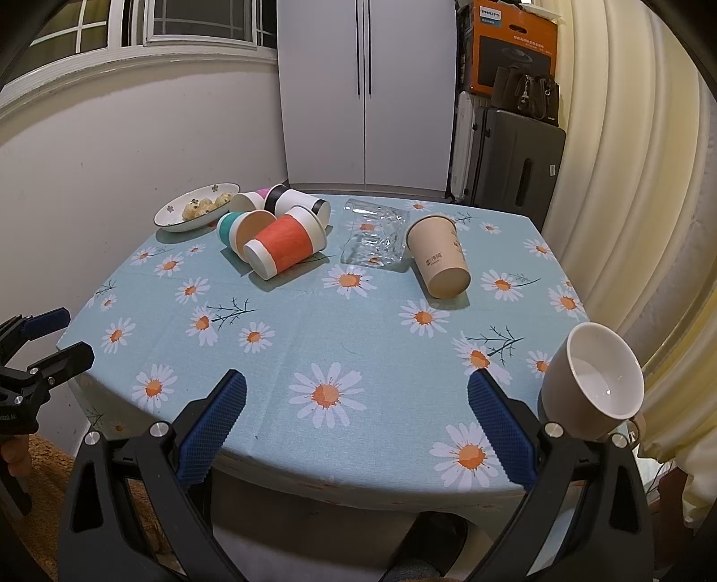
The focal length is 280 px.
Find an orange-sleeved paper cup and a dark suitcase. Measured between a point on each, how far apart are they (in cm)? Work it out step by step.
Orange-sleeved paper cup: at (297, 235), depth ~ 32.8 cm
Dark suitcase: at (516, 154), depth ~ 86.5 cm
Gap across the image ~ 88.4 cm
Depth gap = 86.5 - 32.8 = 53.7 cm
Straight-line distance = sqrt(gap across the image**2 + depth gap**2) = sqrt(88.4**2 + 53.7**2) = 103.4 cm
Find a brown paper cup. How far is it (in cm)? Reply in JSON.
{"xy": [431, 237], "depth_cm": 30.6}
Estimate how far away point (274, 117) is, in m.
1.324
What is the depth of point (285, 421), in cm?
20.6
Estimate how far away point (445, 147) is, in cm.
135.3
